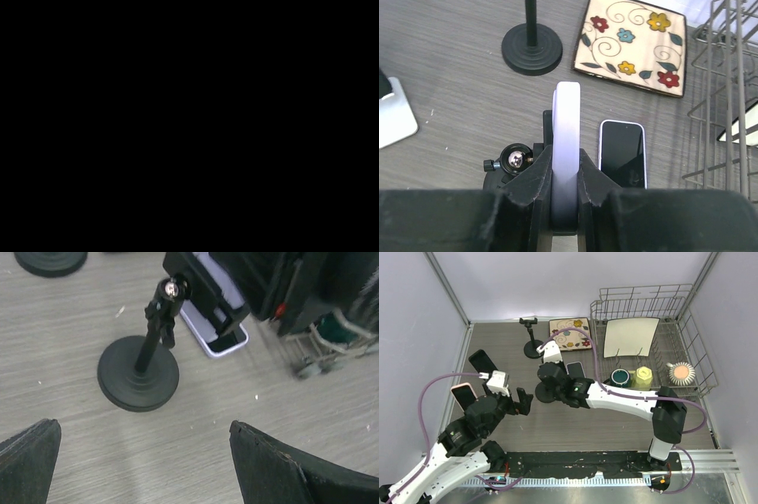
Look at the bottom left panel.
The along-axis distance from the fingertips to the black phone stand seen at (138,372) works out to 7.4 inches.
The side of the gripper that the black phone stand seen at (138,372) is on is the left.
